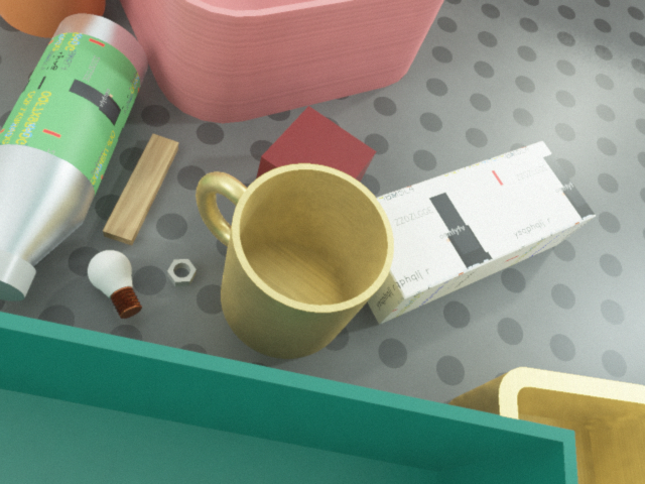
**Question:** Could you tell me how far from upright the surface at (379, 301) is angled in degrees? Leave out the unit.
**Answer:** 0

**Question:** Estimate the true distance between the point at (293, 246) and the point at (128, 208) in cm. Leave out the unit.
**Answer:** 9.3

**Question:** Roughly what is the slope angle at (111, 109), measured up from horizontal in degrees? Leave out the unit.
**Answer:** 58

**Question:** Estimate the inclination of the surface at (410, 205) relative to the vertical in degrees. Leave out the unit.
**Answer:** 90

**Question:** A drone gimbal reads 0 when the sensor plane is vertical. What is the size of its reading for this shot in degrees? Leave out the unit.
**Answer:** 60

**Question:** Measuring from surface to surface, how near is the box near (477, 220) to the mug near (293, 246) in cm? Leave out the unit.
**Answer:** 0.6

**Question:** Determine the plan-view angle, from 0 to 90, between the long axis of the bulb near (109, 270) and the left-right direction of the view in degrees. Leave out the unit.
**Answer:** 57

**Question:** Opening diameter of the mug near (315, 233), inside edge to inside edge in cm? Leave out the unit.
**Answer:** 6.7

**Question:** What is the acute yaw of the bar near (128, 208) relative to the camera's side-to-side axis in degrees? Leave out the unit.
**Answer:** 76

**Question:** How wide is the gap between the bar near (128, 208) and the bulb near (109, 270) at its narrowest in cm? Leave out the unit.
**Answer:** 1.1

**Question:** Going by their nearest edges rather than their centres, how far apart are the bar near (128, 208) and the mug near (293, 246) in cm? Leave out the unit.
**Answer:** 3.6

